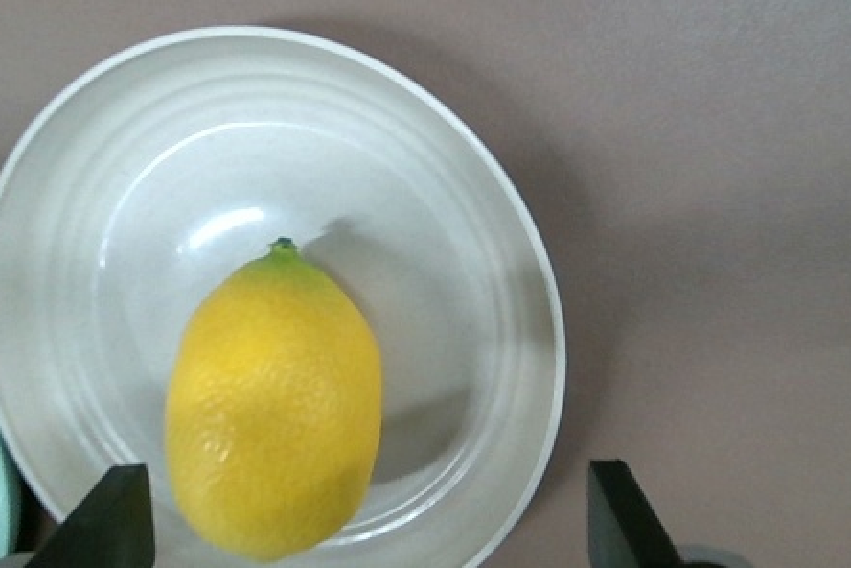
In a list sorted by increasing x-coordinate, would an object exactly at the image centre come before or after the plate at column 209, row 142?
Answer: After
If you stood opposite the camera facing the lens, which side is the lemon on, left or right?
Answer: Right
